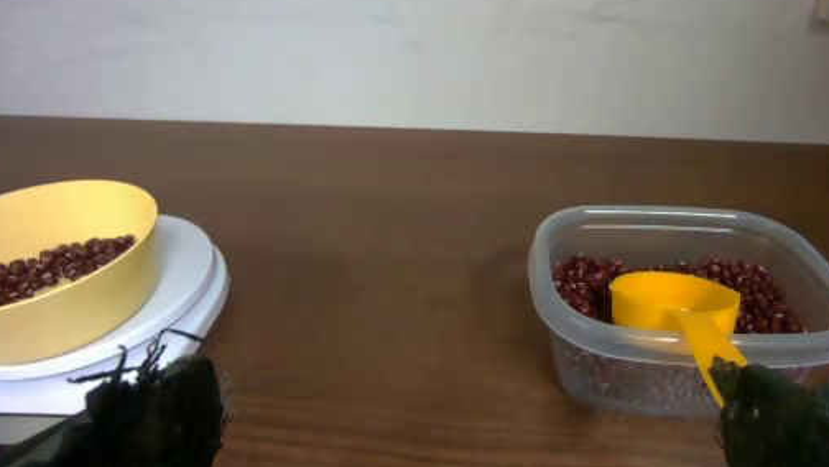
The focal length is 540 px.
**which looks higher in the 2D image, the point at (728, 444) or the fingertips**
The fingertips

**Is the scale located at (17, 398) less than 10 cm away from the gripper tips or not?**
Nope

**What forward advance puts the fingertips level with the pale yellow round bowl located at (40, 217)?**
0.210 m

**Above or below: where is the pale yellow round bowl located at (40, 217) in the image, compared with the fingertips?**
Above

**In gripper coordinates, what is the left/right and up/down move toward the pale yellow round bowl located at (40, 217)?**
Left by 0.267 m and down by 0.076 m

